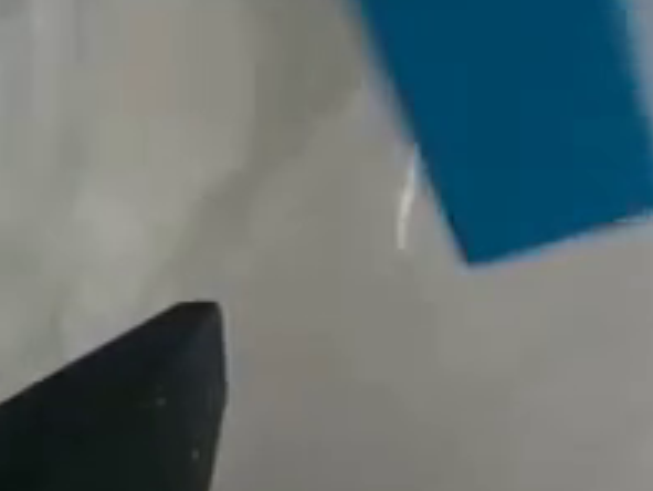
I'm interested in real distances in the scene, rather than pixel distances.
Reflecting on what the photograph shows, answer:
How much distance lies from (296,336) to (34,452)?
123 millimetres

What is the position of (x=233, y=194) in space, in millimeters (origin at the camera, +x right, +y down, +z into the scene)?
(-14, -9, 179)

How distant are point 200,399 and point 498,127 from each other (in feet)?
0.188

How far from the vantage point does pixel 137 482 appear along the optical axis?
0.283ft

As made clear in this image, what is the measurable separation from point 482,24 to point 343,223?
0.062m

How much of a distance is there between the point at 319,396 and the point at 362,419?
0.035 ft

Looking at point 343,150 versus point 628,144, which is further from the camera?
point 343,150

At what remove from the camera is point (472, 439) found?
21.6 centimetres

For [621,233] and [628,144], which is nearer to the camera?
[628,144]

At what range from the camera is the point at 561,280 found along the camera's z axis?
19.0cm

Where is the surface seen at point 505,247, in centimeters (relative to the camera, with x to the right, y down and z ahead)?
(2.5, 0.0, 14.9)

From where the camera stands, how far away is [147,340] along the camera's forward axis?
0.321ft

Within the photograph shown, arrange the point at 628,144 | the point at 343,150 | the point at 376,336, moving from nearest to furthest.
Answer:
the point at 628,144
the point at 343,150
the point at 376,336

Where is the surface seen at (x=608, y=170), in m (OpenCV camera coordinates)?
(0.038, -0.010, 0.141)

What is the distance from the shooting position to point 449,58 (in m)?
0.131

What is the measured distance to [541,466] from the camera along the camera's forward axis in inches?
8.71

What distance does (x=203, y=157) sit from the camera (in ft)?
0.572

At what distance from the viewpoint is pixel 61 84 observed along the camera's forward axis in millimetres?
166

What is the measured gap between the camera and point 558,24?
5.04 inches

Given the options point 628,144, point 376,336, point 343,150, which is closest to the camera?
point 628,144

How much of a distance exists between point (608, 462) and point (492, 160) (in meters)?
0.105

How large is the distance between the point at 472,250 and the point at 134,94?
0.189ft
